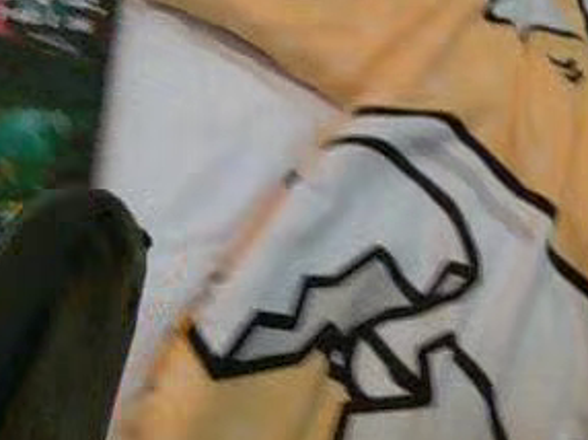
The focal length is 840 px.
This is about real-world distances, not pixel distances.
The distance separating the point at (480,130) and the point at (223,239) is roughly 12.8 cm.
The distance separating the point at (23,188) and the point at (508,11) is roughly 25.0 cm.
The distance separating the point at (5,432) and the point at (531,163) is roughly 33.2 cm.
